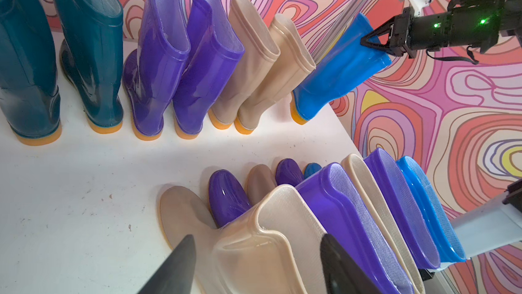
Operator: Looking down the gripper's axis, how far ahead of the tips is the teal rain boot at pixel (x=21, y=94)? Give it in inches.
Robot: Approximately 7.9 inches.
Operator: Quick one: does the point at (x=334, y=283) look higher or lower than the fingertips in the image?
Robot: In the image, the point at (x=334, y=283) appears lower than the fingertips.
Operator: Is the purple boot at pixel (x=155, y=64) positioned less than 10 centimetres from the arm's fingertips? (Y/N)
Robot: N
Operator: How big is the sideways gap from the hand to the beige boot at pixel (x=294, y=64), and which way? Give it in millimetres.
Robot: Roughly 76 millimetres to the right for the beige boot at pixel (x=294, y=64).
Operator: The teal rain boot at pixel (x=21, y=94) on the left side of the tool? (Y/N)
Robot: Y
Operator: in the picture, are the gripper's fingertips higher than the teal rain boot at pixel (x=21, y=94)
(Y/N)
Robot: N.
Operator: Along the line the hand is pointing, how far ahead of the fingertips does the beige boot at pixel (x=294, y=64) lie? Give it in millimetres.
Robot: Approximately 371 millimetres.
